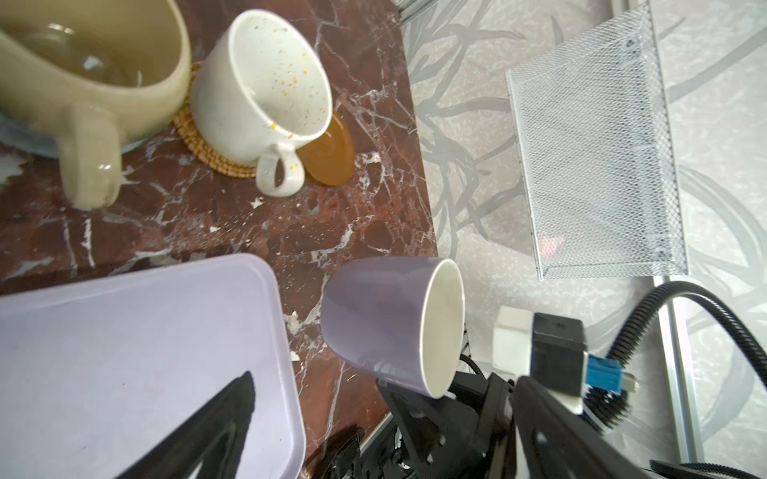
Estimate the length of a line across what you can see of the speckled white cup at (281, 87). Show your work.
True size: about 11.7 cm
Endpoints: (222, 154), (314, 51)
Size in pixels = sqrt((314 - 222)^2 + (154 - 51)^2) = 138 px
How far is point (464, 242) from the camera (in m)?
0.652
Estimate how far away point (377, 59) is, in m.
0.505
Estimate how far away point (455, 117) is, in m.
0.628
